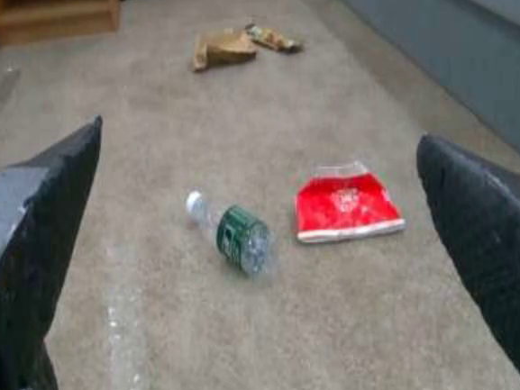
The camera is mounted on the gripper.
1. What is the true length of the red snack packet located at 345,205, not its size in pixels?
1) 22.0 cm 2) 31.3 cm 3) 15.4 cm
3) 15.4 cm
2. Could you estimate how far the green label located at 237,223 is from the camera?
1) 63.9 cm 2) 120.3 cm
1) 63.9 cm
